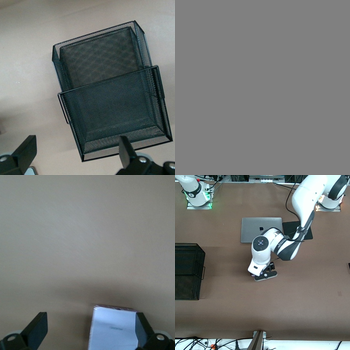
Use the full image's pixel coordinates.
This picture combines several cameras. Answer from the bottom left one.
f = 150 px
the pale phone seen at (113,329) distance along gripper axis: 3.0 centimetres
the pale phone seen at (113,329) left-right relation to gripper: right
